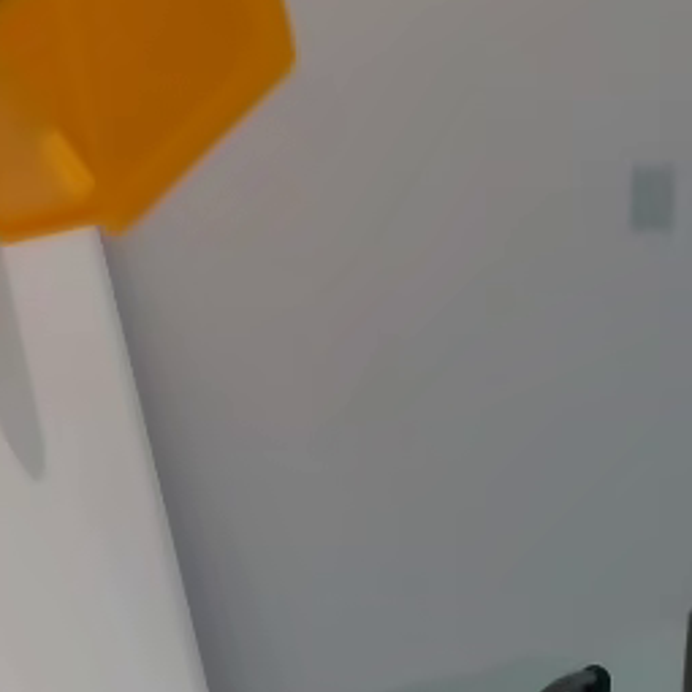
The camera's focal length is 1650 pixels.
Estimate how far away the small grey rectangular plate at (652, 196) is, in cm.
77.6
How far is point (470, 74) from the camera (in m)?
0.80
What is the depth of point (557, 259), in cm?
79.4
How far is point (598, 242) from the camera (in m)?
0.79
